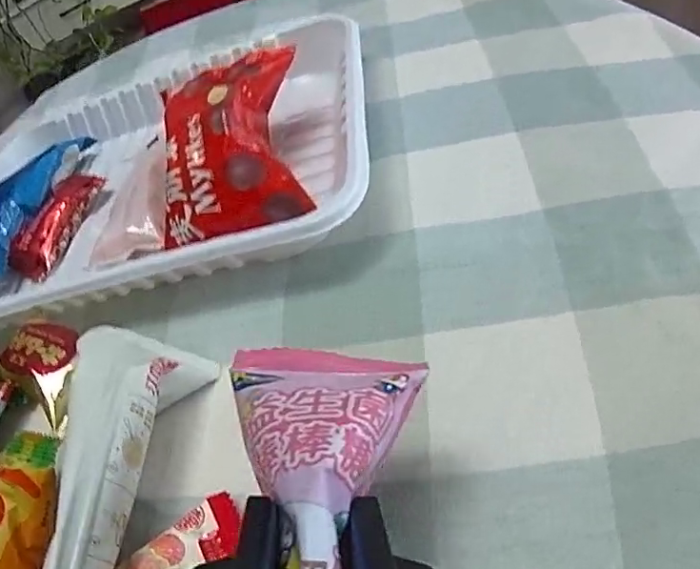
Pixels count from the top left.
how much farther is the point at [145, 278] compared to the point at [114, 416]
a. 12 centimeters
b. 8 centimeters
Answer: b. 8 centimeters
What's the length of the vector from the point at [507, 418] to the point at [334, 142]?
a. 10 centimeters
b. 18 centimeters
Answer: b. 18 centimeters
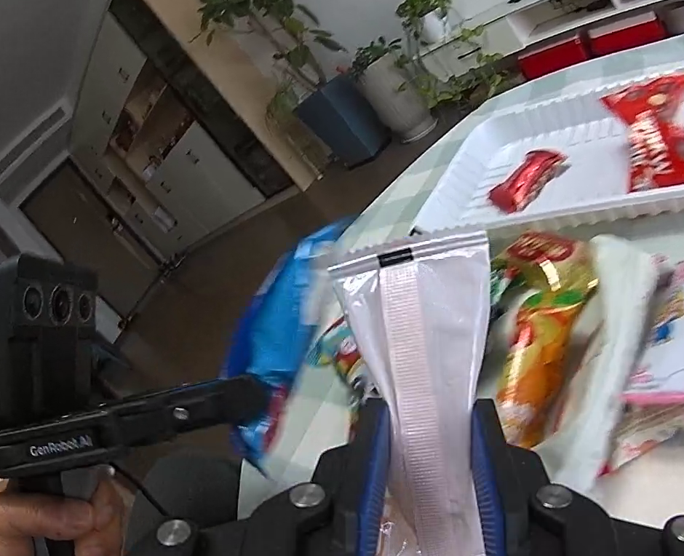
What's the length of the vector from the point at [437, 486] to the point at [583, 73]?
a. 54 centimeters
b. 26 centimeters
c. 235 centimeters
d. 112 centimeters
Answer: a. 54 centimeters
